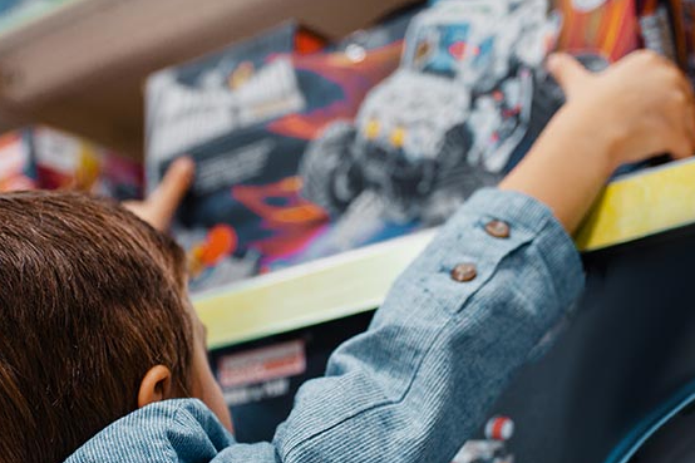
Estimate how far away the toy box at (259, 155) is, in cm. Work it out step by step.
Opposite edges: (276, 29), (274, 267)
Actual span ≈ 19.1 cm
Span in the image = √((276 − 274)² + (267 − 29)²) = 238 px
Focal length ≈ 1280 px
Depth = focal length × actual span ÷ span in the image = 1280 × 19.1 ÷ 238 = 102.7 cm
